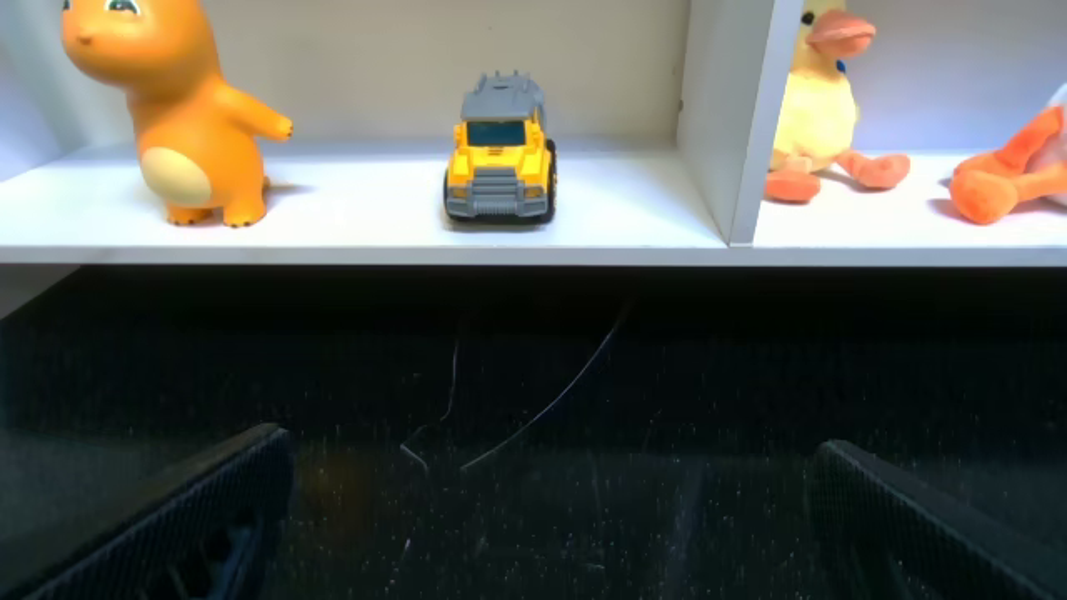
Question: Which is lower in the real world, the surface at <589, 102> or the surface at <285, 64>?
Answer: surface at <589, 102>

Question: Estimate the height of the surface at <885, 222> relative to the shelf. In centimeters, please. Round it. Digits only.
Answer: 0

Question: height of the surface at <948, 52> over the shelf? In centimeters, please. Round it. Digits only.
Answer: 6

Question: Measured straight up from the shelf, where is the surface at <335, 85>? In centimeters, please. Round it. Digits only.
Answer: 5

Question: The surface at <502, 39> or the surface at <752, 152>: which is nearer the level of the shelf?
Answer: surface at <752, 152>

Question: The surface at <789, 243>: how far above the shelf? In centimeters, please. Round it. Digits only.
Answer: 0

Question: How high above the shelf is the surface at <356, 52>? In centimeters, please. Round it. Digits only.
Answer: 7

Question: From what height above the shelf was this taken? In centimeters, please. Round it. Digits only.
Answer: 14

